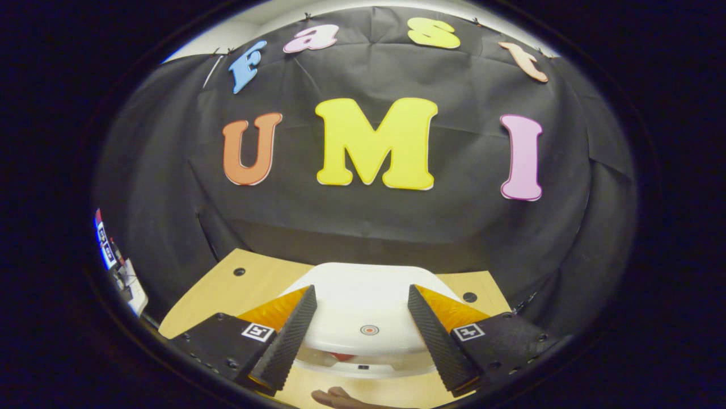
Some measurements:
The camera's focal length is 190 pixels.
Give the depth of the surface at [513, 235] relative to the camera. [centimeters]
48.4 centimeters
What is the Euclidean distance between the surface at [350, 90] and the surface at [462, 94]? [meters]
0.339 meters
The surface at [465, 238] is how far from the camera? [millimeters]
527 millimeters
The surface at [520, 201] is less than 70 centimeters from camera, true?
yes
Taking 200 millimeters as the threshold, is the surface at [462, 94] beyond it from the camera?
yes
